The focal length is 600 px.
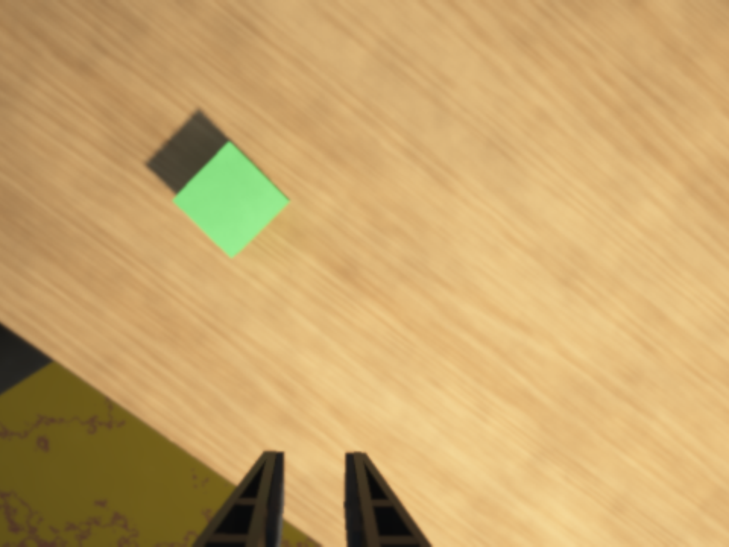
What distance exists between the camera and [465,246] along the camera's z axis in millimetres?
450

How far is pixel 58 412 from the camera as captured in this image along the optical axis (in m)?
1.057

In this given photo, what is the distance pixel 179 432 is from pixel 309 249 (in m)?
0.170

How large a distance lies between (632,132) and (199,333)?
0.349 meters

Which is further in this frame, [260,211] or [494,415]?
[494,415]

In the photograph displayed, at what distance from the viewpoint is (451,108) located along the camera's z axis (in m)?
0.437

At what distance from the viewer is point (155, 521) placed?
1.099 metres

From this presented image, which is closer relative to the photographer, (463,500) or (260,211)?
(260,211)

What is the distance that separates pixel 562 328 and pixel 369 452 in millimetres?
174

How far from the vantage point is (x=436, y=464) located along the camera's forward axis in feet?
1.541

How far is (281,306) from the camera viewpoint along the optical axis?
44.4 centimetres

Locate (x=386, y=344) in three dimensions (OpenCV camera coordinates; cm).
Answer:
(1.6, 5.3, 45.4)

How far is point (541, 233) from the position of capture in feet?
1.490

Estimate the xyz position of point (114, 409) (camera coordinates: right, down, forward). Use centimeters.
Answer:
(-45.4, 24.7, 106.6)

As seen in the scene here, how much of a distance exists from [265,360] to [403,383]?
106mm

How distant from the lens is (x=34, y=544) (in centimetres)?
108.4

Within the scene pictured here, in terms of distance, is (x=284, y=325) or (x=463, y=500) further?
(x=463, y=500)
